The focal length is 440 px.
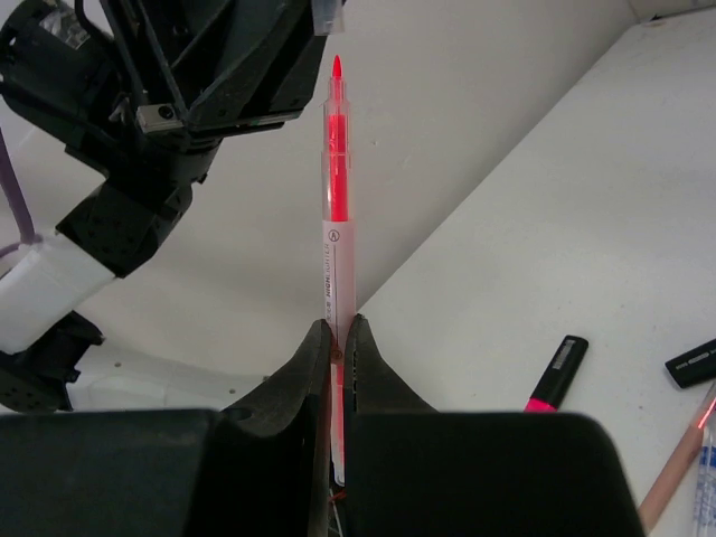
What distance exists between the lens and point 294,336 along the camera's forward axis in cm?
80.7

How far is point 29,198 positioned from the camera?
643 mm

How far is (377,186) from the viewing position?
2.443ft

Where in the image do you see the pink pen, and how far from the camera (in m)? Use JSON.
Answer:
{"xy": [338, 224], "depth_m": 0.131}

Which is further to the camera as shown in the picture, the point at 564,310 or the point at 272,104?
the point at 564,310

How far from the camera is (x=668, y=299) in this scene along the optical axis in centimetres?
38.0

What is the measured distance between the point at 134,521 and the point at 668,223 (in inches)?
20.22

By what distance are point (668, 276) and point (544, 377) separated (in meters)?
0.142

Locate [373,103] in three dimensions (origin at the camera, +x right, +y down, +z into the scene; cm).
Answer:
(2.0, -26.6, 69.8)

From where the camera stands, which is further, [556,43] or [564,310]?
[556,43]

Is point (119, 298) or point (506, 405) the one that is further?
point (119, 298)

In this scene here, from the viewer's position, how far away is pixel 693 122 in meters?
0.486

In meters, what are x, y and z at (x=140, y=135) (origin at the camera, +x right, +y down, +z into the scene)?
(-0.133, -0.082, 0.264)

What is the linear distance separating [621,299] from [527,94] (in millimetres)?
466

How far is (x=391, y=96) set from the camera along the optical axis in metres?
0.700

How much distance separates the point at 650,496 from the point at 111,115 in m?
0.429

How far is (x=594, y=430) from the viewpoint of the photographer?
3.3cm

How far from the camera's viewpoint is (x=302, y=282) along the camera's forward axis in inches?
30.49
